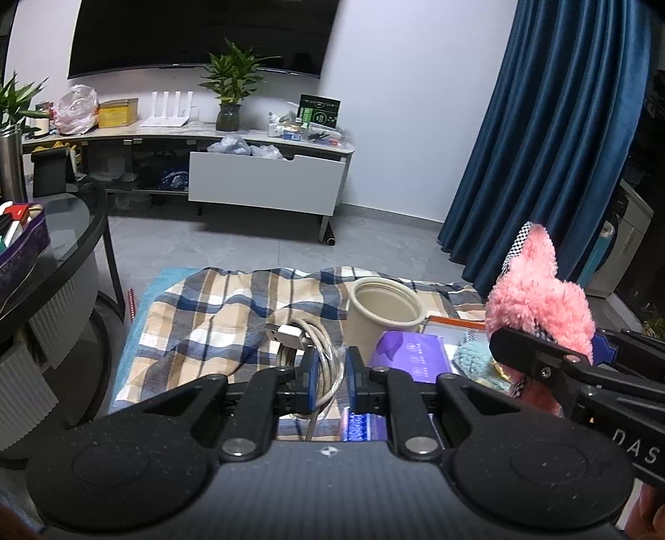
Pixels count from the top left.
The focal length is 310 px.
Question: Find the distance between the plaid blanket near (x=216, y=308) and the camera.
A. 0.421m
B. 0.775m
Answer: A

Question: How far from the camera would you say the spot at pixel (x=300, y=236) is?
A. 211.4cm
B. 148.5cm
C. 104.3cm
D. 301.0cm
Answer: B

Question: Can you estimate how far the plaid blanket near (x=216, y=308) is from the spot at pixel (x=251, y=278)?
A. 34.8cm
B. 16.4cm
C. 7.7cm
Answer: C

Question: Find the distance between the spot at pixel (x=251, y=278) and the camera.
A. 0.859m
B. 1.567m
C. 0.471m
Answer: C

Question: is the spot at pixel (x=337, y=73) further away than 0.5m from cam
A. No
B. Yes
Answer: B

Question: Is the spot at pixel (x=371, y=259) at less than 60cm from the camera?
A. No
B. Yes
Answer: A

